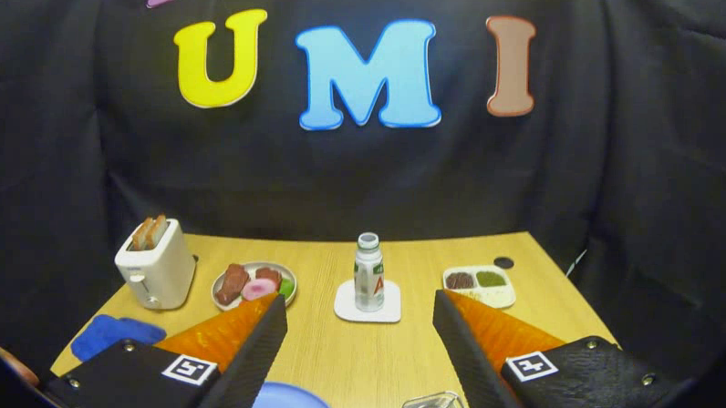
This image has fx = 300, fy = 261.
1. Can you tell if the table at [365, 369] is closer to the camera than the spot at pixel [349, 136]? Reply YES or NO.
YES
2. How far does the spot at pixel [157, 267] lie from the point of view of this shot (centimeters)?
48 cm
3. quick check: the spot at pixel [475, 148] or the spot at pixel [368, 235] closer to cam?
The spot at pixel [368, 235]
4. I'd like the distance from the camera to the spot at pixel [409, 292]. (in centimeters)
61 cm
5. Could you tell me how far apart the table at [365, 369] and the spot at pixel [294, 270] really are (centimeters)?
35 cm
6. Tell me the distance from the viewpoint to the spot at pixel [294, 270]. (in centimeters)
70 cm
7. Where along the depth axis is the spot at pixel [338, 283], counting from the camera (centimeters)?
65 cm
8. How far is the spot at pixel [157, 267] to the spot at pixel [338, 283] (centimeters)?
40 cm
